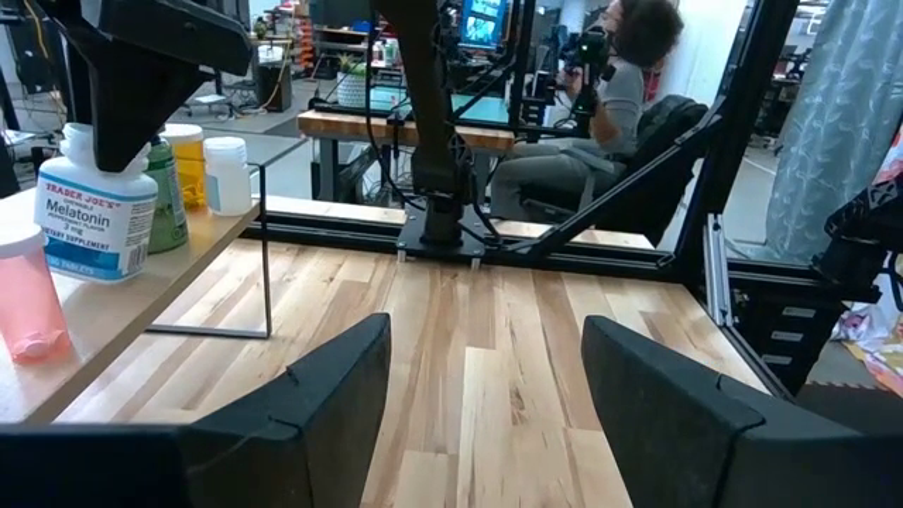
Along the horizontal axis, is the green bottle @ (171, 225) to the left of the gripper? -> Yes
If the robot's other arm moved the white medicine bottle @ (95, 205) into line with this gripper, toward which side of the image would it move it? -> Right
Would the fingertips overshoot the level of the white medicine bottle @ (95, 205) were the gripper moved 300 mm forward along its axis? -> Yes
Would the fingertips go beyond being level with the green bottle @ (171, 225) if the gripper moved 400 mm the way it points? -> Yes
